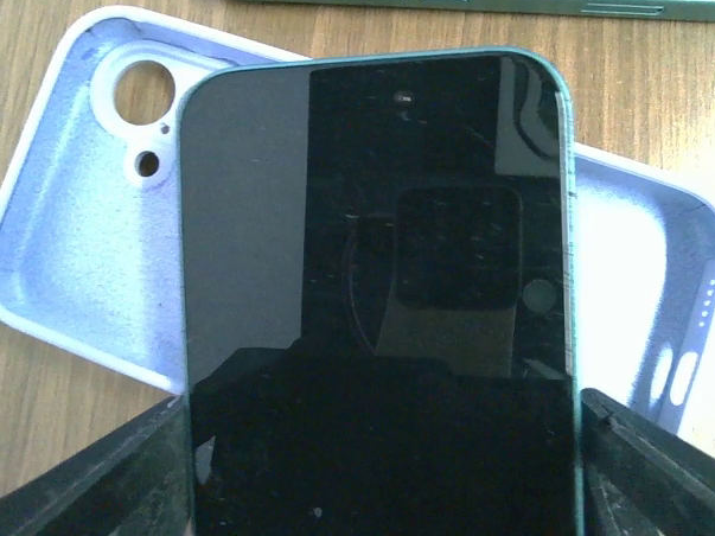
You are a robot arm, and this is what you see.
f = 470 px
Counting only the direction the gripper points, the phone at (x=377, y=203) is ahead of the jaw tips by 0.008 m.
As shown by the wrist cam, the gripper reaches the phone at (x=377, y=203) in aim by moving up.
